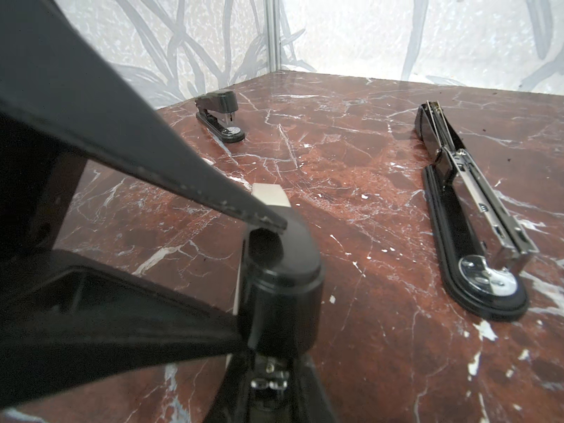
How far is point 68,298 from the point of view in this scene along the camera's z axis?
76 mm

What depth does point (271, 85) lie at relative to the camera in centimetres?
59.5

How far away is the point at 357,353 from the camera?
0.134 metres

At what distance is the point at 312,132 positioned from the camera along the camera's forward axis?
0.361m

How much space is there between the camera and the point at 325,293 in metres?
0.162

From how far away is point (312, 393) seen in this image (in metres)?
0.063

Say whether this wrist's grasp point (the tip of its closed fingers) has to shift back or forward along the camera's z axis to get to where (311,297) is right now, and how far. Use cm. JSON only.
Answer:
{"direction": "back", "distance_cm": 2.2}

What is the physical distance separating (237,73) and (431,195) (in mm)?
654

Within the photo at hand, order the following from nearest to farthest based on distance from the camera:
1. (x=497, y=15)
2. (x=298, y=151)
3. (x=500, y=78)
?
1. (x=298, y=151)
2. (x=497, y=15)
3. (x=500, y=78)

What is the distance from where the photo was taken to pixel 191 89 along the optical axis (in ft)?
2.001

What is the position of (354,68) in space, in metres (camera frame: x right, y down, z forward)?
(0.184, -0.346, 0.632)

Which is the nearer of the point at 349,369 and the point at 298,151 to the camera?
the point at 349,369

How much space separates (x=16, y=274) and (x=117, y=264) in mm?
138

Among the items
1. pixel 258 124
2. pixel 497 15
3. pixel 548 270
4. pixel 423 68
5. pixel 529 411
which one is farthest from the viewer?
pixel 423 68

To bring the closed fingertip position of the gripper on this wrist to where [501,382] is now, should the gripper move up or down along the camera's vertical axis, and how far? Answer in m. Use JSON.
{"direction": "down", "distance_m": 0.027}

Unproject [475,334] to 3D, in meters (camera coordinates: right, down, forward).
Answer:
(0.108, 0.065, 0.141)

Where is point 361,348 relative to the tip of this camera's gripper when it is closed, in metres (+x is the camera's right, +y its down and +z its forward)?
(0.051, 0.021, 0.042)

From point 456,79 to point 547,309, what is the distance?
0.517 meters

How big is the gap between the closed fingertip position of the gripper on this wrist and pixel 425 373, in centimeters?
9.1

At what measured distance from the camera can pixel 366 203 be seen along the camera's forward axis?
23.1 centimetres

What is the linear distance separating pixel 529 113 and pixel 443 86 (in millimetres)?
160

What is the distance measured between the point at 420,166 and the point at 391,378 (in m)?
0.219

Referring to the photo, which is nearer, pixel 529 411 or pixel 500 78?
pixel 529 411

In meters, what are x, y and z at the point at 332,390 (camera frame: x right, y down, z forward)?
(0.025, 0.084, 0.121)

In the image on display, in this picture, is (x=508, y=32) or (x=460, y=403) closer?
(x=460, y=403)

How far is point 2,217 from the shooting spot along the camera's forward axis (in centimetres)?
6.8

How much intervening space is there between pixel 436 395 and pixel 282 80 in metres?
0.645
